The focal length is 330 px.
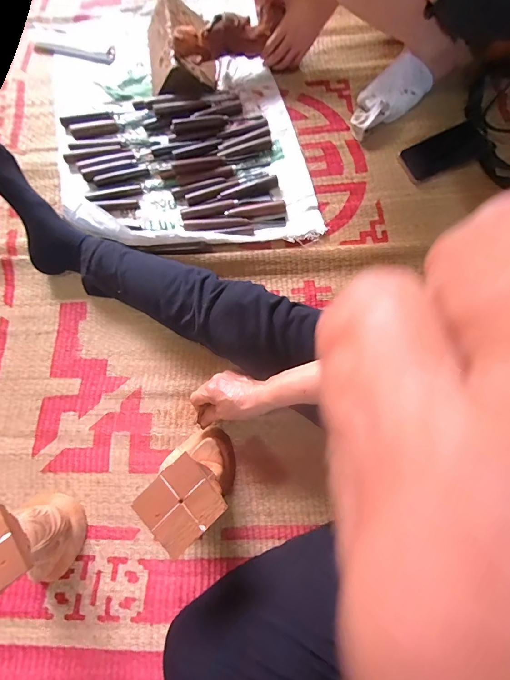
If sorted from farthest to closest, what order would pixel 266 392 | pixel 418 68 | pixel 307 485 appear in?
pixel 418 68 > pixel 307 485 > pixel 266 392

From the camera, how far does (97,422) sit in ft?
1.809

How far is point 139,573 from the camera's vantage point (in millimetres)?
491

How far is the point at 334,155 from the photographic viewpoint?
65.8cm

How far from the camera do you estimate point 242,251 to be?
0.605 metres

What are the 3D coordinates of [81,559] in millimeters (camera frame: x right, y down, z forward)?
(-258, 326, 497)

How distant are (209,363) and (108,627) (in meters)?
0.399

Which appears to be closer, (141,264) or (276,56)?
(141,264)

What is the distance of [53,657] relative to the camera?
463 mm

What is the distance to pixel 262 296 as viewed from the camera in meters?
0.471

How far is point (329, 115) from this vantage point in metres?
0.682

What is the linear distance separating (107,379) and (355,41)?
2.799 ft

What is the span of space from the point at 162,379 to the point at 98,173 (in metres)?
0.421

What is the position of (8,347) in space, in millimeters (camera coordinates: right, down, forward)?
(-430, 13, 586)

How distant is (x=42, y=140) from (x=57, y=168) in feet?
0.270

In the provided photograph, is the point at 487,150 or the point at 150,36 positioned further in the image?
the point at 150,36

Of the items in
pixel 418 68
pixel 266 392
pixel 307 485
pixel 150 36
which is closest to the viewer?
pixel 266 392

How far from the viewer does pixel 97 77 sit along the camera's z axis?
707mm

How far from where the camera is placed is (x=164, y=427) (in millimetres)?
546

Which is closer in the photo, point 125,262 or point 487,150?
point 125,262

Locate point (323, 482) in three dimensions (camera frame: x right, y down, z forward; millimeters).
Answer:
(105, 219, 515)

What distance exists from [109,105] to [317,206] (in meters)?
0.482

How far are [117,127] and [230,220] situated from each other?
1.046 ft
